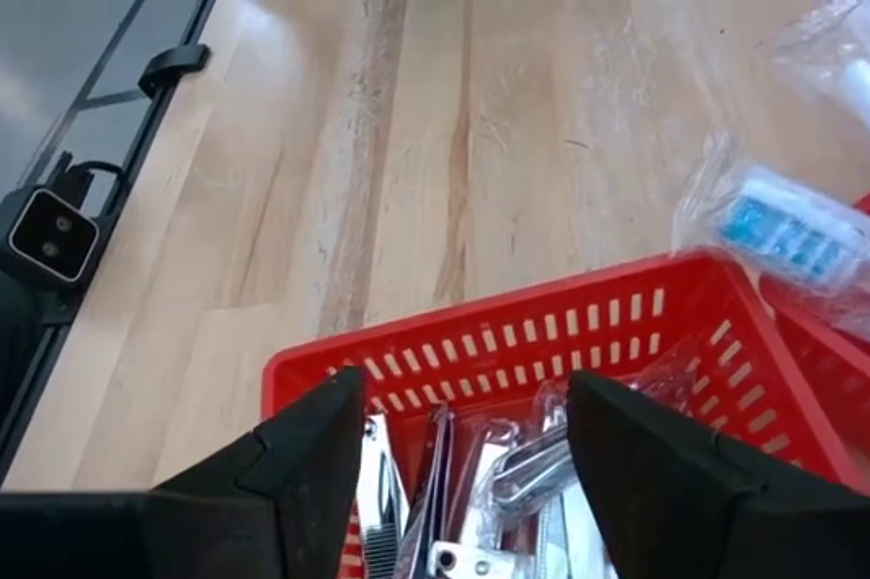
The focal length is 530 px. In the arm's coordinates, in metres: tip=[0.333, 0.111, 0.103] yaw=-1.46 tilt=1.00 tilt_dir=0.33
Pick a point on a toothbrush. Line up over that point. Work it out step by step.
Toothbrush: at (867, 95)
Spot straight below the gripper: (524, 486)
Error right in the image ≈ 0.113 m
Error up in the image ≈ 0.084 m
Image right, in the arm's axes = (cos(yaw), sin(yaw)) = (cos(-1.46), sin(-1.46)) = (0.111, -0.994)
Image up, in the arm's axes = (-sin(yaw), cos(yaw)) = (0.994, 0.111)
Move = error right × image right + error up × image up = 0.113 × (0.111, -0.994) + 0.084 × (0.994, 0.111) = (0.096, -0.103) m
New position = tip + move = (0.333, 0.111) + (0.096, -0.103) = (0.429, 0.008) m
Length of the move = √(0.096² + (-0.103)²) = 0.141 m
Lined up before the move (within 0.02 m)? 0.141 ≥ 0.02, so no
